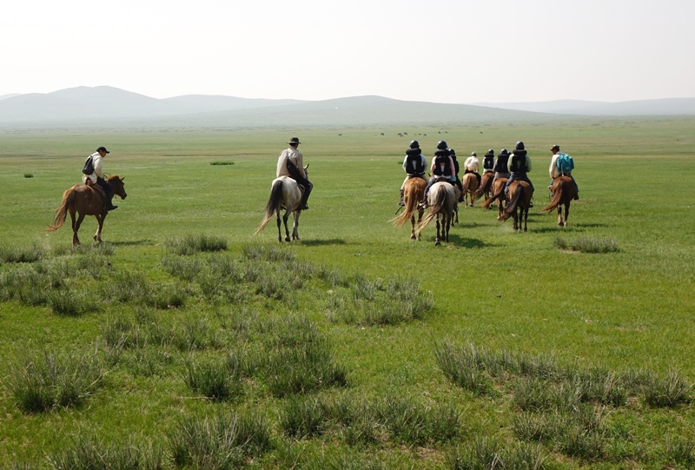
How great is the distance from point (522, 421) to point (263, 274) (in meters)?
7.09

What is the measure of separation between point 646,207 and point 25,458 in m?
24.6

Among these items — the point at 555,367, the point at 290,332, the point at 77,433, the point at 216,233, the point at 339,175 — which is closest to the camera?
the point at 77,433

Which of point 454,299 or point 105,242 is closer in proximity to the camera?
point 454,299

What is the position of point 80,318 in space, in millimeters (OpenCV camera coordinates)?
(-4235, 1322, 9742)

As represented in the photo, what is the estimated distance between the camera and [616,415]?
6.44 meters

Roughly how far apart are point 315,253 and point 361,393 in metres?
8.99

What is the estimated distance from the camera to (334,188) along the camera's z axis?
34.5 m

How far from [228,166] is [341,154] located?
24.2 m

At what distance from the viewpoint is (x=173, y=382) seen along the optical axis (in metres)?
7.29

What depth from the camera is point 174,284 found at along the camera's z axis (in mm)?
11492

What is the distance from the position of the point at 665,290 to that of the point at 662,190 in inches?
846

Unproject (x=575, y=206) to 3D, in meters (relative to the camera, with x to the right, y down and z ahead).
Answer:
(9.47, -1.19, 25.53)

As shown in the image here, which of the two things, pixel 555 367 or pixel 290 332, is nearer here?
pixel 555 367

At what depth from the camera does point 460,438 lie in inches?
236

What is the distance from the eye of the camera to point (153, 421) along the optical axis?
20.8ft

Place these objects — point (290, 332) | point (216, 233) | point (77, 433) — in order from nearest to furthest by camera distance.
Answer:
1. point (77, 433)
2. point (290, 332)
3. point (216, 233)

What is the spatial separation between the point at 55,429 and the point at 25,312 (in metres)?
4.48

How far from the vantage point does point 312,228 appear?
2153cm

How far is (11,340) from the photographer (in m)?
8.63

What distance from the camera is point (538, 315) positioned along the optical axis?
33.6ft

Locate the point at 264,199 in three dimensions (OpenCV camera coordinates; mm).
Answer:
(-4073, -1749, 30172)

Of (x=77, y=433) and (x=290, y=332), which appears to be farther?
(x=290, y=332)
